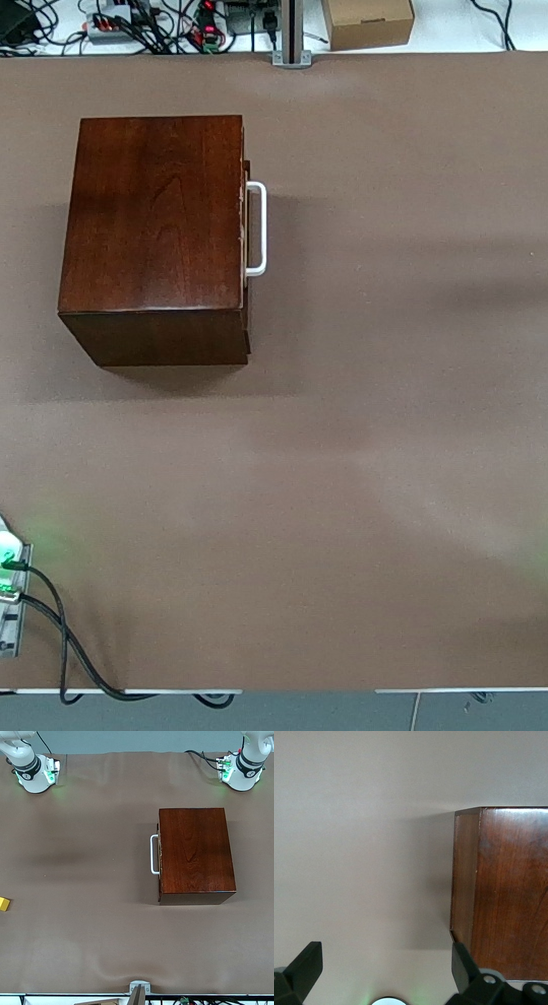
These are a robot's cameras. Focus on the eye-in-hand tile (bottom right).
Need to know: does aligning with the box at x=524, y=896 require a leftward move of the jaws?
No.
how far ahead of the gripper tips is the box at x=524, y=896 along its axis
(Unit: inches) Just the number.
9.7
